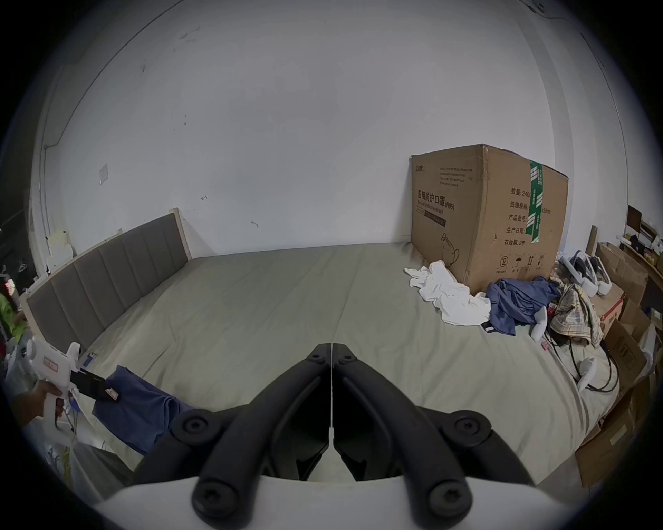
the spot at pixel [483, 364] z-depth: 330 mm
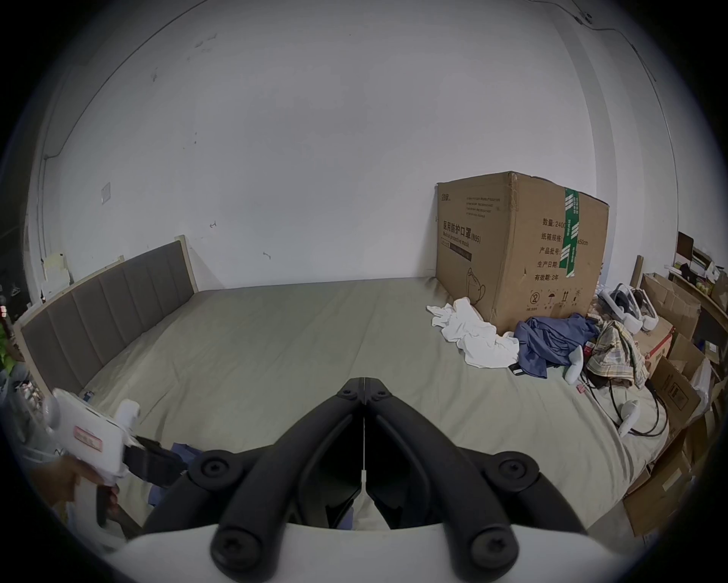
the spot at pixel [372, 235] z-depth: 1076 mm
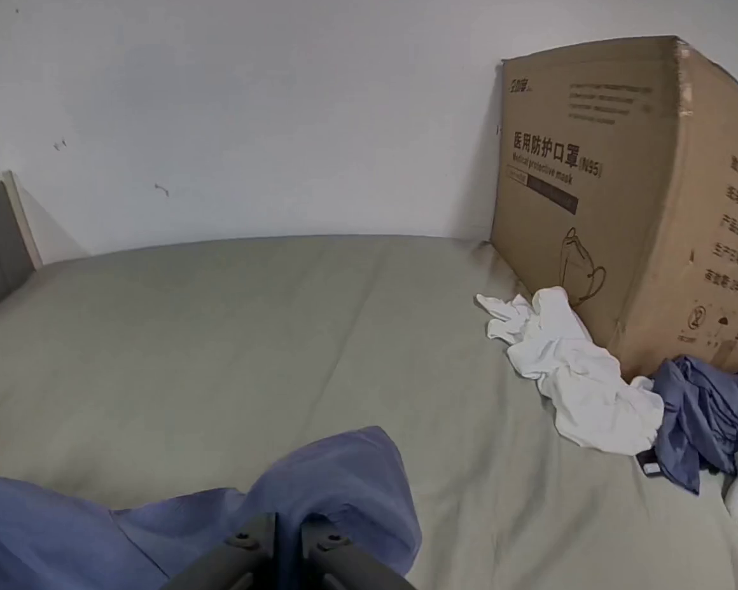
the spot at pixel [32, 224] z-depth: 889 mm
